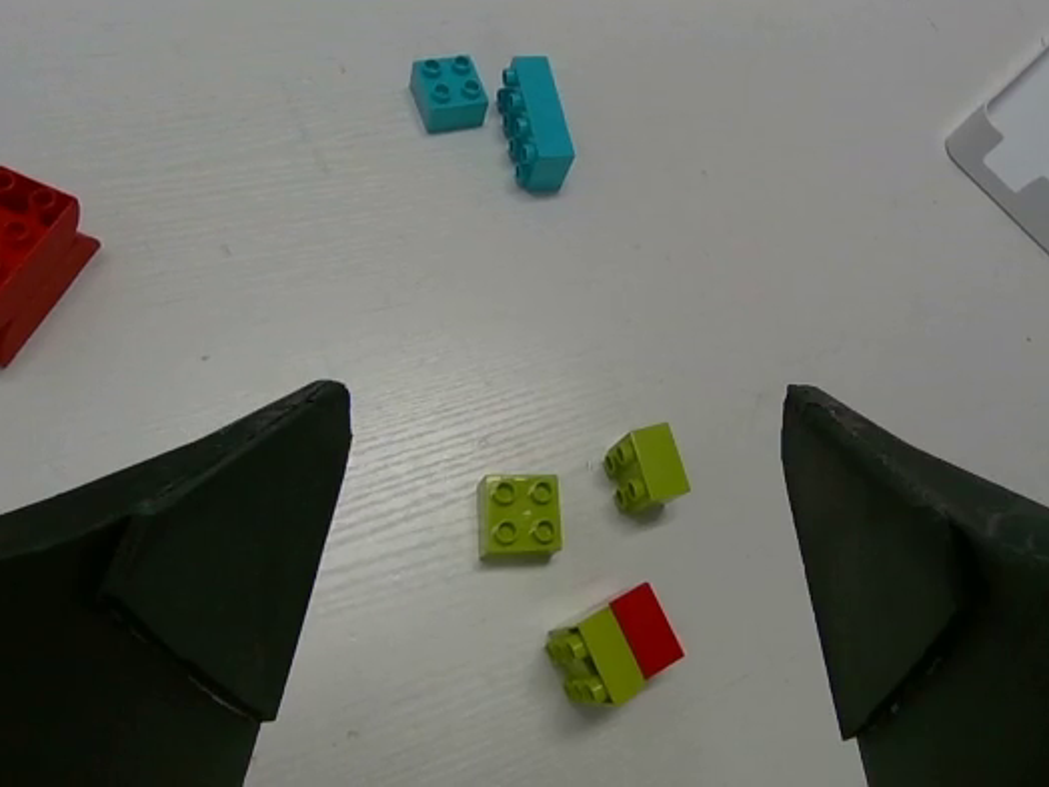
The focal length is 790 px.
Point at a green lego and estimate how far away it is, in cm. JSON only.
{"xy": [647, 467], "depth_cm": 33.5}
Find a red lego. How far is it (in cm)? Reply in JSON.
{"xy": [25, 247], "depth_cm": 29.1}
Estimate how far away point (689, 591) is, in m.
0.349
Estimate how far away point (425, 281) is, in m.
0.374
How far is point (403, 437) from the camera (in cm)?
34.1
